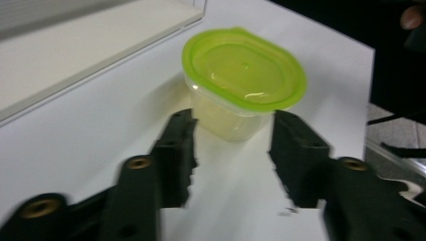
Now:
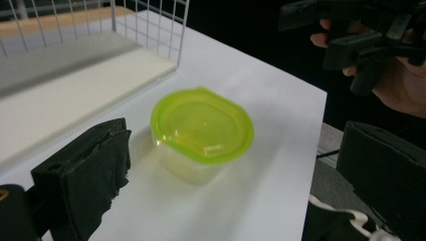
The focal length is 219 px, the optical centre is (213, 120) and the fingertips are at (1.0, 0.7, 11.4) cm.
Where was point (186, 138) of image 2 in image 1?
[225, 82]
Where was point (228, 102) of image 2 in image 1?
[272, 46]
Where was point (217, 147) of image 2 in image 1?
[261, 94]
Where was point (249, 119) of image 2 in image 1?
[299, 66]
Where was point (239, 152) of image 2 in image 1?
[289, 101]
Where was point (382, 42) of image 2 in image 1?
out of view
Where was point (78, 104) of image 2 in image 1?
[95, 49]
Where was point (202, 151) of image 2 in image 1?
[245, 98]
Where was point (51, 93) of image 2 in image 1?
[63, 37]
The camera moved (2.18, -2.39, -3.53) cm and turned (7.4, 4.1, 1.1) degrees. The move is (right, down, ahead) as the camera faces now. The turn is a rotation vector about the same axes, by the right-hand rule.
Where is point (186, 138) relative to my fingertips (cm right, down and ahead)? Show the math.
Same point in image 1: (225, 82)
Lens distortion: small
With the camera's turn undone = (225, 82) rotated by (-7.4, -4.1, -1.1) degrees = (209, 111)
Disparity in y = 111 - 138 = -27 px
Pixels from centre = 111 - 120 = -9 px
Depth = (focal length * move down - pixels from centre * move ahead) / disparity = (219 * (-2.39) - (-9) * (-3.53)) / (-27) = (-523.41 - 31.77) / (-27) = -555.18 / (-27) = 20.6 cm
Right of the camera = (x - centre x) * depth / focal length = (186 - 213) * 20.6 / 219 = -2.5 cm
Down from the camera = (y - centre y) * depth / focal length = (138 - 120) * 20.6 / 219 = 1.7 cm
From the fingertips = (right, down, depth) - fingertips = (-2.5, 1.7, 20.6) - (1.0, 0.7, 11.4) = (-3.5, 1.0, 9.2) cm
If I closed now, would that point be between the fingertips? no
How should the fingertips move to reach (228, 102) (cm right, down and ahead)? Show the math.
Same point in image 1: (272, 46)
Lens distortion: small
With the camera's turn undone = (272, 46) rotated by (-7.4, -4.1, -1.1) degrees = (253, 76)
Disparity in y = 76 - 102 = -26 px
Pixels from centre = 76 - 120 = -44 px
Depth = (focal length * move down - pixels from centre * move ahead) / disparity = (219 * (-2.39) - (-44) * (-3.53)) / (-26) = (-523.41 - 155.32) / (-26) = -678.73 / (-26) = 26.1 cm
Right of the camera = (x - centre x) * depth / focal length = (228 - 213) * 26.1 / 219 = 1.8 cm
Down from the camera = (y - centre y) * depth / focal length = (102 - 120) * 26.1 / 219 = -2.1 cm
From the fingertips = (right, down, depth) - fingertips = (1.8, -2.1, 26.1) - (1.0, 0.7, 11.4) = (0.8, -2.8, 14.7) cm
If I closed now, would that point be between the fingertips? no
